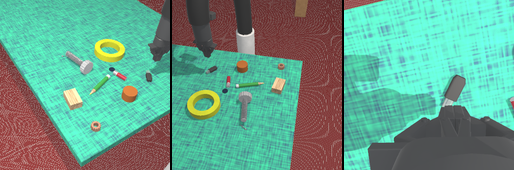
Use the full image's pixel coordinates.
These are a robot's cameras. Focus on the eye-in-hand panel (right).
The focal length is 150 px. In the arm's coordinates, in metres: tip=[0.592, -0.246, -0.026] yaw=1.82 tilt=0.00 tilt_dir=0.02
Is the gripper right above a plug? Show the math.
Plug: at (454, 90)
Spot straight below the gripper: (450, 92)
Offset right in the image ≈ 0.006 m
Offset up in the image ≈ 0.004 m
Image right, in the arm's axes = (cos(yaw), sin(yaw)) = (cos(1.82), sin(1.82)) = (-0.247, 0.969)
Image up, in the arm's axes = (-sin(yaw), cos(yaw)) = (-0.969, -0.247)
Move = offset right × image right + offset up × image up = 0.006 × (-0.247, 0.969) + 0.004 × (-0.969, -0.247) = (-0.005, 0.005) m
New position = tip + move = (0.592, -0.246) + (-0.005, 0.005) = (0.587, -0.241) m
Distance to move = √((-0.005)² + 0.005²) = 0.007 m
Lined up (within 0.02 m)? 0.007 < 0.02, so yes
